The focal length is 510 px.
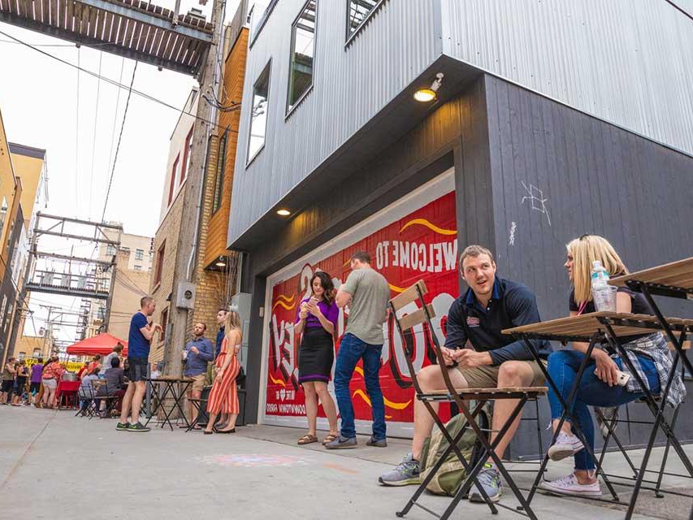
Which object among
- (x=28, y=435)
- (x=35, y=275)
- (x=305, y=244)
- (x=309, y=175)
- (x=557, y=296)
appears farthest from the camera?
(x=35, y=275)

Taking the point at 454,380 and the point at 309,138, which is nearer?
the point at 454,380

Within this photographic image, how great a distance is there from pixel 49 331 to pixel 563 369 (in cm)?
8004

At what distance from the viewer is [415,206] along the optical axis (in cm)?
638

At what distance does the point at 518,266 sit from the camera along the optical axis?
14.4 feet

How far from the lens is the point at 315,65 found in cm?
759

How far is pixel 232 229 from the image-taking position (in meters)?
9.99

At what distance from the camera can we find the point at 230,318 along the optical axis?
6.86m

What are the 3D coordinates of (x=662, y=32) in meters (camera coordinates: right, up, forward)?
(4.11, 2.96, 6.74)

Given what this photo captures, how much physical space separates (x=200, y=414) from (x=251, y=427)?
1.14m

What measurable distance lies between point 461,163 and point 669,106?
3.43 m

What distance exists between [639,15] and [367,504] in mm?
6885

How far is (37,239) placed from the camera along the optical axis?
3857 centimetres

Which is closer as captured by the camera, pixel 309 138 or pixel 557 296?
pixel 557 296

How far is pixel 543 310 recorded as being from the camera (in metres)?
4.39

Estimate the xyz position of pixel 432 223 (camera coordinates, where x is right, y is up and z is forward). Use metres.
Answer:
(1.02, 0.44, 6.04)

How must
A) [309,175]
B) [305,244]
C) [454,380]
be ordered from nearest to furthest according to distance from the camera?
[454,380] → [309,175] → [305,244]

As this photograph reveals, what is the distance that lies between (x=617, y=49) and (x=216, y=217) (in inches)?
325

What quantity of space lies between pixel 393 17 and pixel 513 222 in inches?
110

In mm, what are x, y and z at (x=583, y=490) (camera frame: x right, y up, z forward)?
(1177, -1145, 2562)

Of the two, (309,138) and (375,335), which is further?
(309,138)

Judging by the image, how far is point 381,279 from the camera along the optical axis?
16.6ft

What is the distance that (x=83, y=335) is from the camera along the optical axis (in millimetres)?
59025
